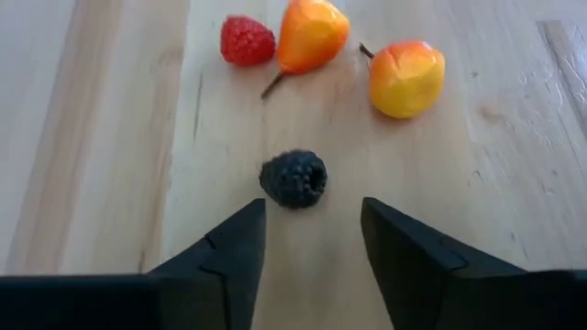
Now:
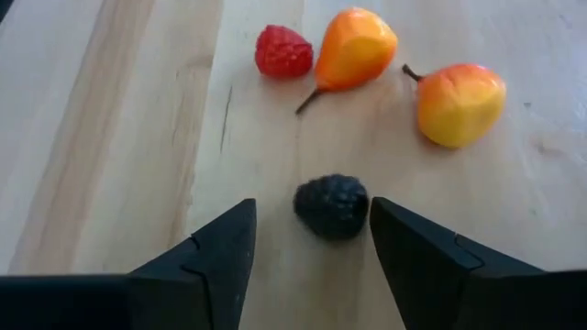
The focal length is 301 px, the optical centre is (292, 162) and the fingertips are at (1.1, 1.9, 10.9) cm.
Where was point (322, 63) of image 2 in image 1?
[282, 49]
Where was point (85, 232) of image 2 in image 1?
[73, 228]
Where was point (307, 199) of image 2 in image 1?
[269, 174]
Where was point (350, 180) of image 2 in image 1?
[307, 153]
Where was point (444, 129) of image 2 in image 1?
[393, 102]
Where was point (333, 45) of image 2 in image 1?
[289, 30]
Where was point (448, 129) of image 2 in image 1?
[396, 102]
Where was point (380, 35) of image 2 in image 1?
[331, 18]
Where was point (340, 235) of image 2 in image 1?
[301, 204]
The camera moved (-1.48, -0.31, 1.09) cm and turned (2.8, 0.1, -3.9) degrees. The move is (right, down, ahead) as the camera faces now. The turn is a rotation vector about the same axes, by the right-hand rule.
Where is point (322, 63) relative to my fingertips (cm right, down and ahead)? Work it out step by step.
In image 1: (282, 49)
Lens distortion: small
Corrected for the turn = (282, 49) rotated by (-2.8, -0.1, 3.9) degrees = (289, 65)
Parallax in x = 289 − 322 = -33 px
Pixels from centre = 289 − 292 = -3 px
Depth = (focal length × move right − pixels from centre × move ahead) ÷ parallax = (301 × (-1.48) − (-3) × 1.09) ÷ (-33) = (-445.48 − (-3.27)) ÷ (-33) = -442.21 ÷ (-33) = 13.4 cm
Right of the camera = (x − centre x) × depth ÷ focal length = (322 − 292) × 13.4 ÷ 301 = 1.3 cm
Down from the camera = (y − centre y) × depth ÷ focal length = (63 − 162) × 13.4 ÷ 301 = -4.4 cm
Offset = (right, down, depth) − fingertips = (1.3, -4.4, 13.4) − (1.1, 1.9, 10.9) = (0.2, -6.3, 2.5) cm
Would the fingertips close on that exact spot? no
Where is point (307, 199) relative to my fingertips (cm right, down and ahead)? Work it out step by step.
In image 1: (269, 174)
Lens distortion: small
Corrected for the turn = (269, 174) rotated by (-2.8, -0.1, 3.9) degrees = (267, 187)
Parallax in x = 267 − 307 = -40 px
Pixels from centre = 267 − 292 = -25 px
Depth = (focal length × move right − pixels from centre × move ahead) ÷ parallax = (301 × (-1.48) − (-25) × 1.09) ÷ (-40) = (-445.48 − (-27.25)) ÷ (-40) = -418.23 ÷ (-40) = 10.5 cm
Right of the camera = (x − centre x) × depth ÷ focal length = (307 − 292) × 10.5 ÷ 301 = 0.5 cm
Down from the camera = (y − centre y) × depth ÷ focal length = (199 − 162) × 10.5 ÷ 301 = 1.3 cm
Offset = (right, down, depth) − fingertips = (0.5, 1.3, 10.5) − (1.1, 1.9, 10.9) = (-0.6, -0.6, -0.4) cm
Would the fingertips close on that exact spot? yes
